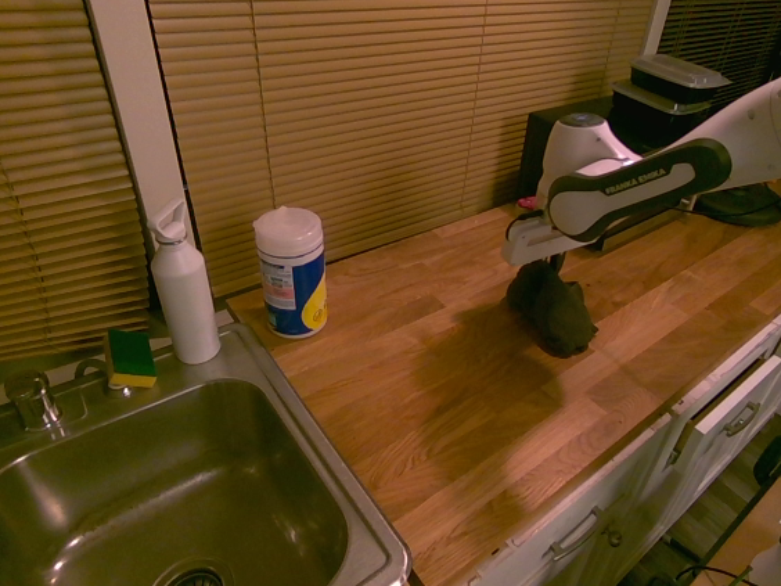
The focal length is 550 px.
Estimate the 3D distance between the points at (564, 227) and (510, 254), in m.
0.169
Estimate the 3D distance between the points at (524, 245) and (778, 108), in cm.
42.2
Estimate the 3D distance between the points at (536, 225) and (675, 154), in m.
0.301
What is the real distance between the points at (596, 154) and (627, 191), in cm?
14.2
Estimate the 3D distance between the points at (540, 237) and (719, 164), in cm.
35.2
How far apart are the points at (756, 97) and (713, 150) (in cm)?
7.1
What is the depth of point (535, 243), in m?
0.925
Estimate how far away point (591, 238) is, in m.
0.754
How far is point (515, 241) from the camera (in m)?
0.900
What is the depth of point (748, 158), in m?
0.606
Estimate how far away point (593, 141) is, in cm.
80.2
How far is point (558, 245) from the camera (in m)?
0.957
